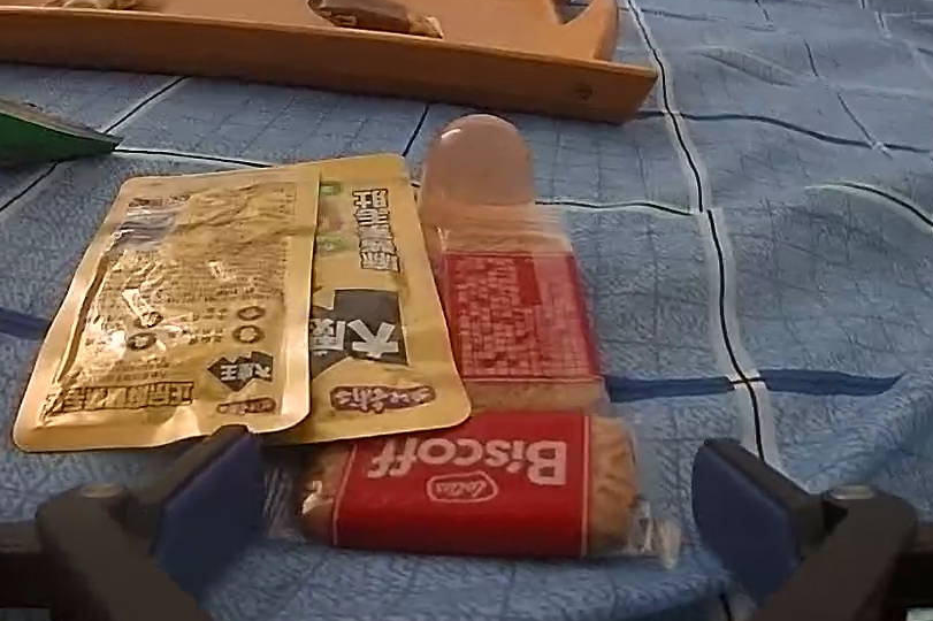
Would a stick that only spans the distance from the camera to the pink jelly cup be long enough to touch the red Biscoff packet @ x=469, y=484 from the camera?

Yes.

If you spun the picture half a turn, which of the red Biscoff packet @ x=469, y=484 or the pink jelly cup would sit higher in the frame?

The red Biscoff packet.

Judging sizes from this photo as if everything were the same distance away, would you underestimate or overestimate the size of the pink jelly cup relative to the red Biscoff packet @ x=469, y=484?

Underestimate.

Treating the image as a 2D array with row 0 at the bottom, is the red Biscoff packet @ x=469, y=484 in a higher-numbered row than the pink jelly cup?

No.

